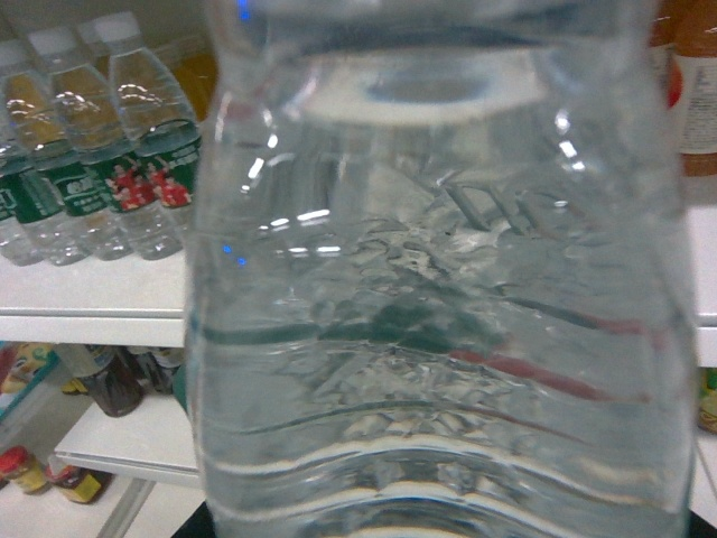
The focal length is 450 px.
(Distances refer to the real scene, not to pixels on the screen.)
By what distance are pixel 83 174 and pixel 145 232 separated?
81mm

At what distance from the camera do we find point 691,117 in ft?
1.27

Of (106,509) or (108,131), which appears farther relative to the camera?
(106,509)

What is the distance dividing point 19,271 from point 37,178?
0.449 feet

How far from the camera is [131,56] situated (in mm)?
378

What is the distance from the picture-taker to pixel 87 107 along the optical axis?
0.41 meters

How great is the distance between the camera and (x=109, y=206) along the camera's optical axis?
455 millimetres

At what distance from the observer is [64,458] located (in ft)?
2.28

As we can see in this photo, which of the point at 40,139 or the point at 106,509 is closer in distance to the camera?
the point at 40,139

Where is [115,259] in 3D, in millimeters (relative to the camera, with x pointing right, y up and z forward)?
(-290, 26, 512)

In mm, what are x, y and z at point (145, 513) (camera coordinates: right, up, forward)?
(-429, -447, 859)

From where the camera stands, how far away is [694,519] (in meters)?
0.09

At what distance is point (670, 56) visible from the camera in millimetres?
392

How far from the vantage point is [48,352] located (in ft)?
2.47

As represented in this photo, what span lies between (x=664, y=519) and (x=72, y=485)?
1.05 m

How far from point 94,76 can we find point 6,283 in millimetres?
282
